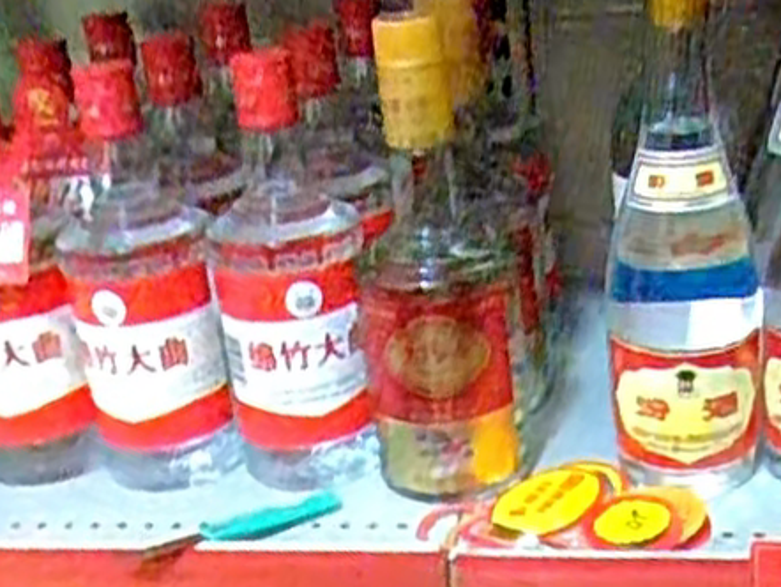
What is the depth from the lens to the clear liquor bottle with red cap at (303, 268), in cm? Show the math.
Edge pixels: (273, 47), (303, 490)
Actual span across the view ≈ 22.7 cm
Span in the image = √((303 − 273)² + (490 − 47)²) = 444 px
Focal length ≈ 1180 px
Depth = focal length × actual span / span in the image = 1180 × 22.7 / 444 = 60.3 cm
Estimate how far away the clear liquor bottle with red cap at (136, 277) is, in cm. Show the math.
Edge pixels: (109, 60), (166, 489)
Actual span across the view ≈ 22.5 cm
Span in the image = √((166 − 109)² + (489 − 60)²) = 433 px
Depth = focal length × actual span / span in the image = 1180 × 22.5 / 433 = 61.3 cm
